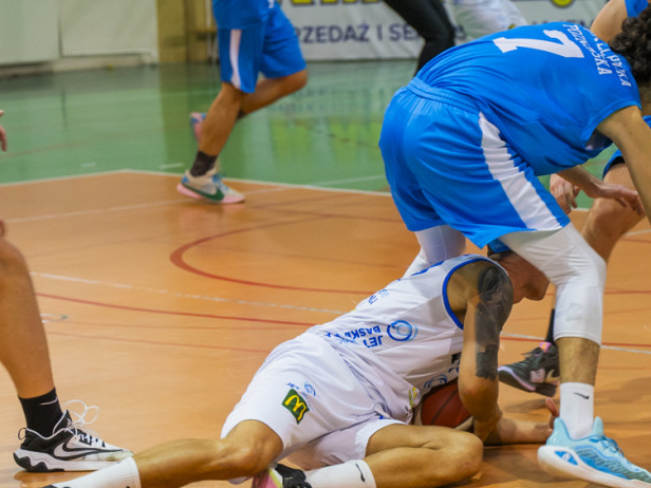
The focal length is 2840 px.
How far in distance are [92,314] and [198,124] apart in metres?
6.34

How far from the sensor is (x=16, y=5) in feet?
118

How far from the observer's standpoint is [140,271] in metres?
13.9

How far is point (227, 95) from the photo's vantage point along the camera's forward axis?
17.9 meters

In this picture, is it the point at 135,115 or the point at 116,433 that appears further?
the point at 135,115

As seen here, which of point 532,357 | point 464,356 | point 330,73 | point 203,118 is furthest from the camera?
point 330,73

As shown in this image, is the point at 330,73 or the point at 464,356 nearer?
the point at 464,356

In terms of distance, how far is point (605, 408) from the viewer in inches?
373

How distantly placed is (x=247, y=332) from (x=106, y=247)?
149 inches

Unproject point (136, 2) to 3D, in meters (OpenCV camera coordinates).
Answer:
(-2.59, -3.32, 39.06)

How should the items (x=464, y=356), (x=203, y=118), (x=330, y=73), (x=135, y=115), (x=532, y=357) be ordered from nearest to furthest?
(x=464, y=356) < (x=532, y=357) < (x=203, y=118) < (x=135, y=115) < (x=330, y=73)

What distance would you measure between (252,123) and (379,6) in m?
10.6

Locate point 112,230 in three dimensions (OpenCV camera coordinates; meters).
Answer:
(-1.20, -0.07, 16.03)

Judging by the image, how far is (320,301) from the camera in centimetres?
1239

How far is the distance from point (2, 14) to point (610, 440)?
2862 centimetres

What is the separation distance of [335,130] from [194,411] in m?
15.4

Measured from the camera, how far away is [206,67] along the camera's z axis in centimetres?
3765

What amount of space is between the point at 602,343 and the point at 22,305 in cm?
337

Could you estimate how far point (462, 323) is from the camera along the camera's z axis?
8.20m

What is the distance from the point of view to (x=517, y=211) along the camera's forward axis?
8095 millimetres

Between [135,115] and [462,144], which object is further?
[135,115]

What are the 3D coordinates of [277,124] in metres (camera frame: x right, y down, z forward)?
(-0.44, -1.11, 26.23)

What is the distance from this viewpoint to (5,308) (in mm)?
8173
